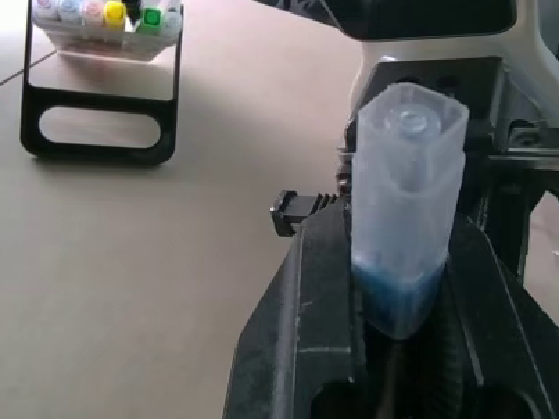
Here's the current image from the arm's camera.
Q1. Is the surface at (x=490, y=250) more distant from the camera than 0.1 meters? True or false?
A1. false

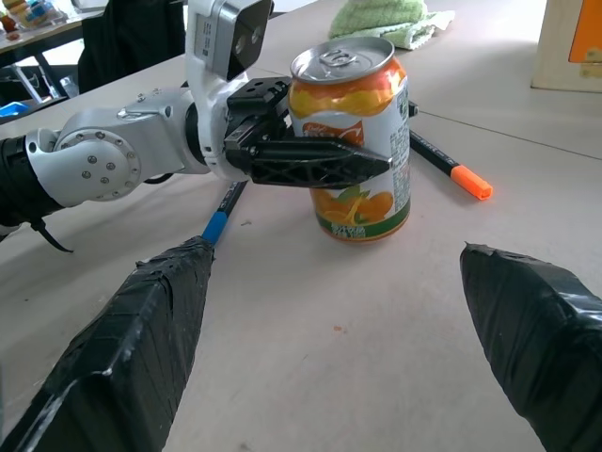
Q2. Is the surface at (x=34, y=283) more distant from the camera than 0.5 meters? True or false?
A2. false

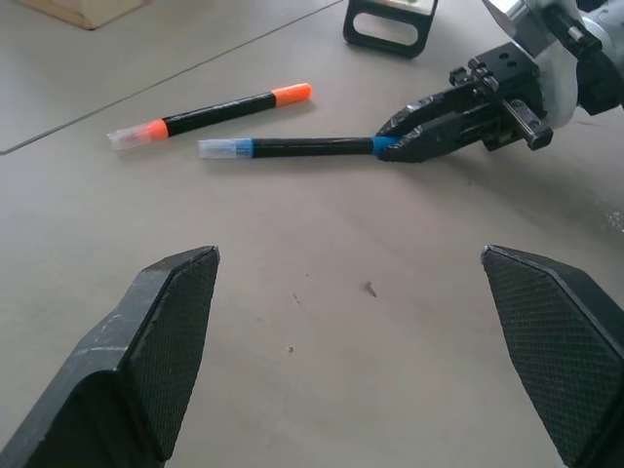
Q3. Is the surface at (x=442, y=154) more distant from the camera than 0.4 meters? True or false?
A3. false

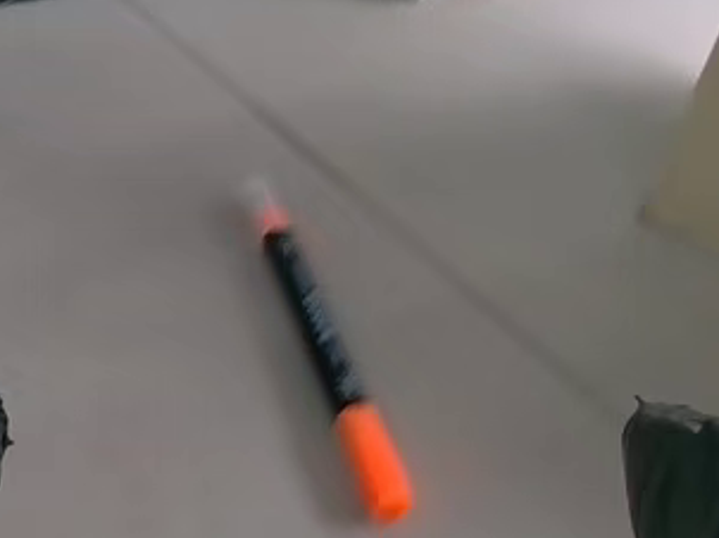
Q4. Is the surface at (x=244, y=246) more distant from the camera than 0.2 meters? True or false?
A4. true

